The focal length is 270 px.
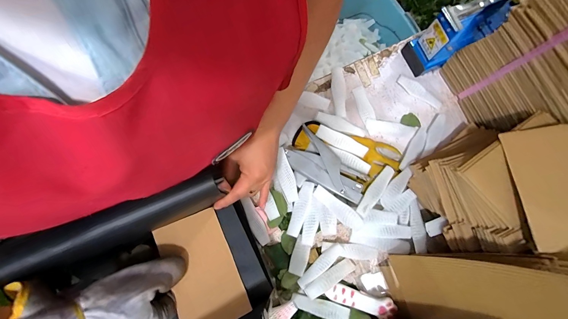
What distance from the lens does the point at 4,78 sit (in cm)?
12.0

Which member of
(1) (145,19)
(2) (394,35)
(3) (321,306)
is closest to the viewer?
(1) (145,19)

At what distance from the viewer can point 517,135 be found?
1.060 feet

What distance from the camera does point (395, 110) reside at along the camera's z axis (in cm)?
49.0

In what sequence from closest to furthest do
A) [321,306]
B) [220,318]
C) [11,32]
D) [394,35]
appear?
[11,32] < [220,318] < [321,306] < [394,35]

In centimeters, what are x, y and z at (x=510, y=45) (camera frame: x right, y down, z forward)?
(30.4, -15.3, 36.3)

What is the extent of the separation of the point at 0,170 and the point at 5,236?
0.10m

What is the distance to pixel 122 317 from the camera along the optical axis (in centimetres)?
26.1

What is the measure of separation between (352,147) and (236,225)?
8.82 inches

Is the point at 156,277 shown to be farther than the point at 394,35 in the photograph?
No

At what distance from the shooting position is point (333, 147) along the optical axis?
1.459ft

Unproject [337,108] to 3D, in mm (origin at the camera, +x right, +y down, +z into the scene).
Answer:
(96, -91, 482)

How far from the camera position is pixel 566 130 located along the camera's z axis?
30.8 cm

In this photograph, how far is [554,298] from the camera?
9.31 inches

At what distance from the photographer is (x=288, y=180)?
1.392 feet

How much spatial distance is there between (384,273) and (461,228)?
0.13 m

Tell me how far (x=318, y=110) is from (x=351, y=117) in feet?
0.20

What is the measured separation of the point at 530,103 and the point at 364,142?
22.4 centimetres

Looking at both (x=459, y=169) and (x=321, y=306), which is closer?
(x=459, y=169)

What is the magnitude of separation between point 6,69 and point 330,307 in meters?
0.44

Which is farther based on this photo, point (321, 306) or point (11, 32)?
point (321, 306)

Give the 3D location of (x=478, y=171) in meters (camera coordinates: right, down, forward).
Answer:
(0.231, 0.014, 0.322)

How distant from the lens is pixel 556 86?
331 millimetres
